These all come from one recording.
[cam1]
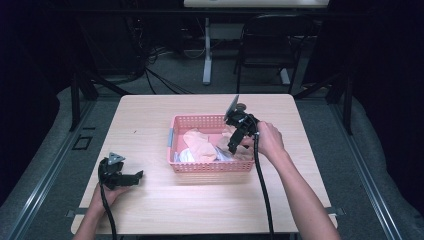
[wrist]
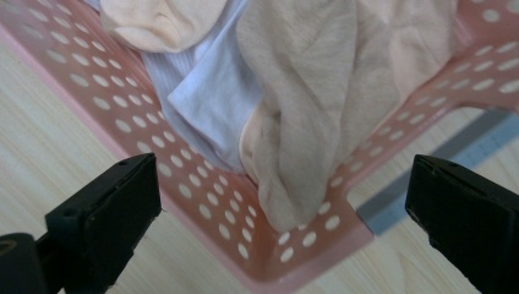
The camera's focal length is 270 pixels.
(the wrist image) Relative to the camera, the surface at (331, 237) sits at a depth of 132 mm.
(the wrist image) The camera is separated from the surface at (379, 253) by 217 mm.
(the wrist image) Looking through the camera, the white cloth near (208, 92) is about 164 mm away.
